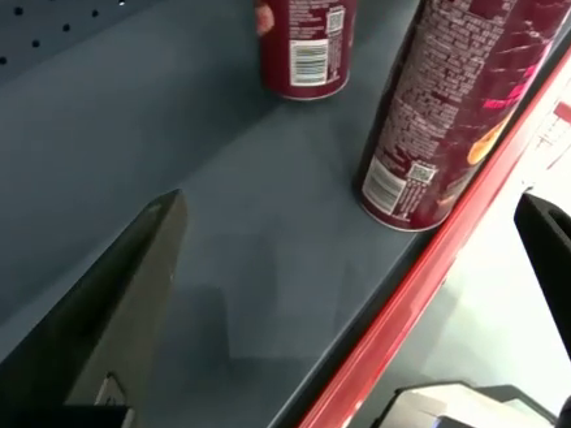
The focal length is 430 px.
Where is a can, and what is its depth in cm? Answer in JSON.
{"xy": [306, 12], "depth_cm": 25.1}
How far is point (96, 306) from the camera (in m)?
0.08
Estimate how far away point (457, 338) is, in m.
1.19
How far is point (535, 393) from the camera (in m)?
1.07
